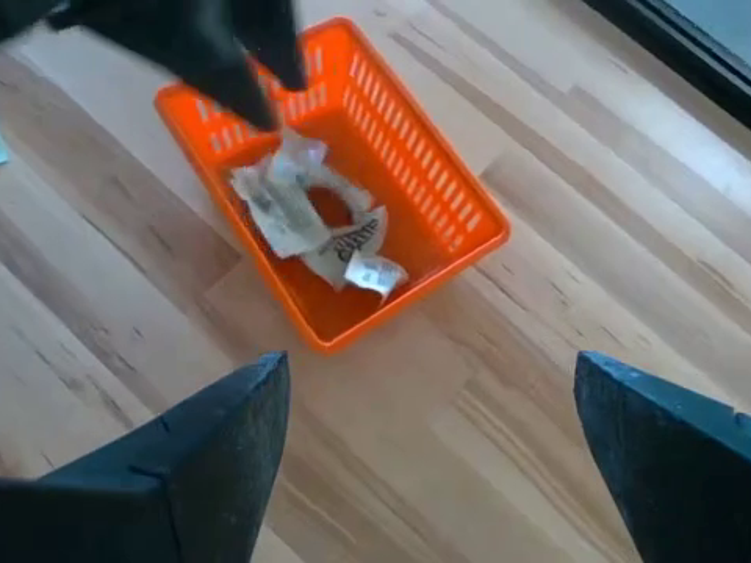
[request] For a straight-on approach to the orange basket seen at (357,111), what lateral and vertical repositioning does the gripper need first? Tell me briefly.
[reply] I'd say 3.0 cm left and 4.5 cm up.
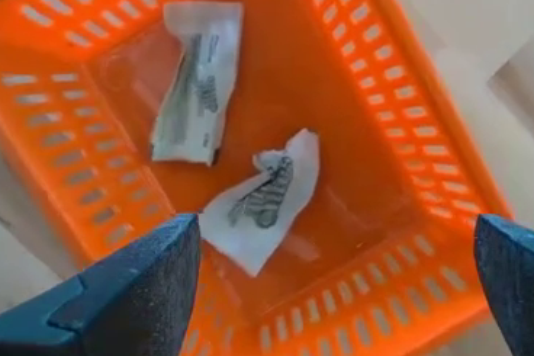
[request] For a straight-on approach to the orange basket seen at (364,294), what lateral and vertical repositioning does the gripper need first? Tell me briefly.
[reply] I'd say 1.4 cm right and 5.4 cm down.
